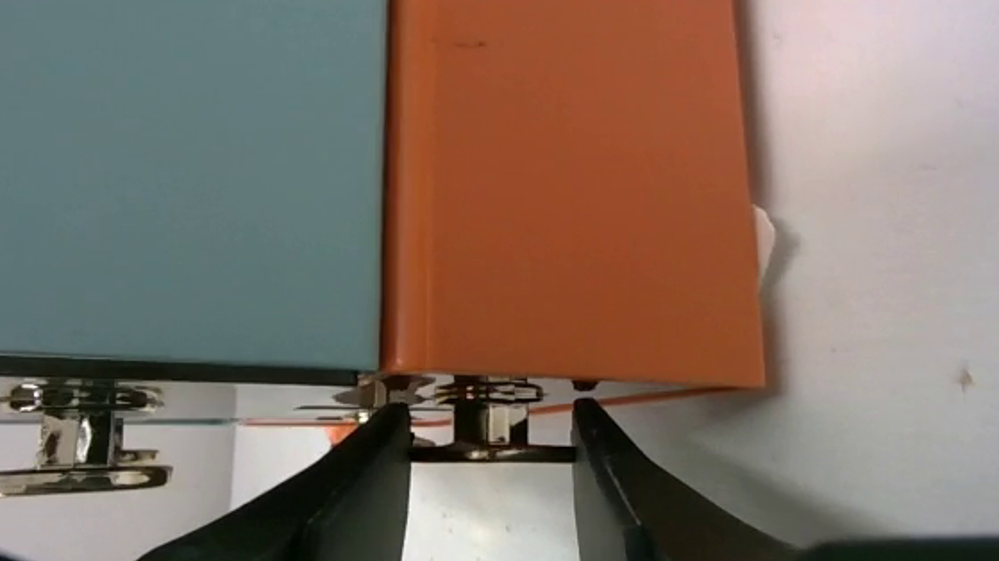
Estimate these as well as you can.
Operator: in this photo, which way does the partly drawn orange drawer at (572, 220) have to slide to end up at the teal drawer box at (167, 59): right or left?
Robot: Left.
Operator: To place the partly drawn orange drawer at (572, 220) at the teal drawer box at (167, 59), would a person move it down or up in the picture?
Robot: Up.
